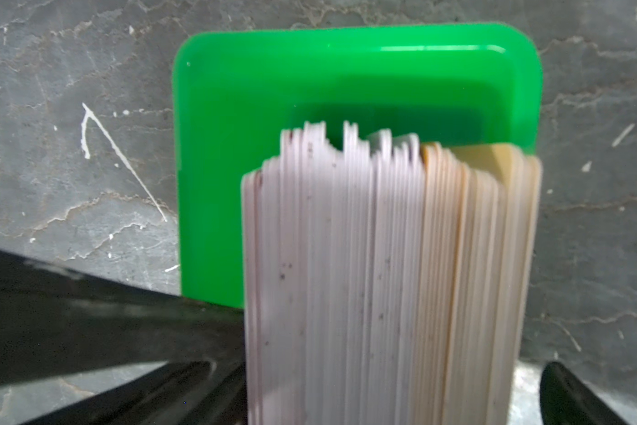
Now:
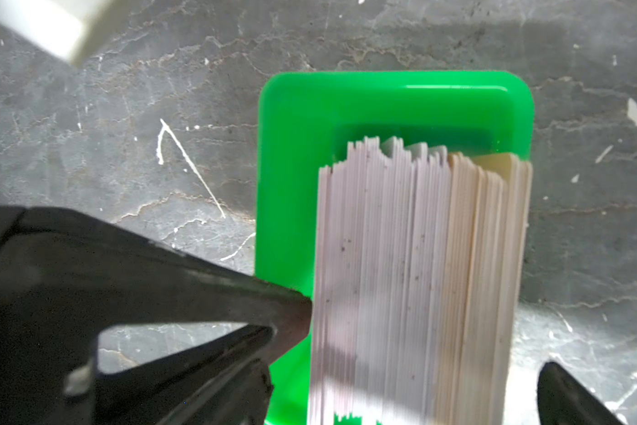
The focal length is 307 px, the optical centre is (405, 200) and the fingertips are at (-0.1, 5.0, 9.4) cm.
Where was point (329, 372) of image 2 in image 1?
out of view
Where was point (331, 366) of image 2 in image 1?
out of view
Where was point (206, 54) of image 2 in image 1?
[130, 21]
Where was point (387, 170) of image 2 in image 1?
[337, 169]
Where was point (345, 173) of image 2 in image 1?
[279, 174]
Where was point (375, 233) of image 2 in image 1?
[323, 256]
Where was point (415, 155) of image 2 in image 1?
[375, 147]
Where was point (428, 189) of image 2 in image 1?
[393, 196]
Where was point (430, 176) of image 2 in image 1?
[396, 177]
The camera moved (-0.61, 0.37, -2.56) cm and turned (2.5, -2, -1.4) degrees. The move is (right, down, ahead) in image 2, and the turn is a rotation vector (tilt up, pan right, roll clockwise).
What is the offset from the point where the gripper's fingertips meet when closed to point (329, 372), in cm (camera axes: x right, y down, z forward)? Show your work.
In image 1: out of view, so can't triangulate
Depth by eye ~ 9.9 cm
Right of the camera ~ -2.4 cm
Down from the camera ~ 5.2 cm
From the fingertips = (right, down, depth) - fingertips = (-2.4, 5.2, 9.9) - (-0.1, 5.0, 9.4) = (-2.3, 0.2, 0.5) cm
Would the fingertips close on that exact spot? maybe
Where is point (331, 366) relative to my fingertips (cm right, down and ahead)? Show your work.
In image 1: out of view, so can't triangulate
Depth by eye ~ 9.9 cm
Right of the camera ~ -2.4 cm
Down from the camera ~ 5.0 cm
From the fingertips = (right, down, depth) - fingertips = (-2.4, 5.0, 9.9) - (-0.1, 5.0, 9.4) = (-2.3, 0.0, 0.5) cm
Would the fingertips close on that exact spot? maybe
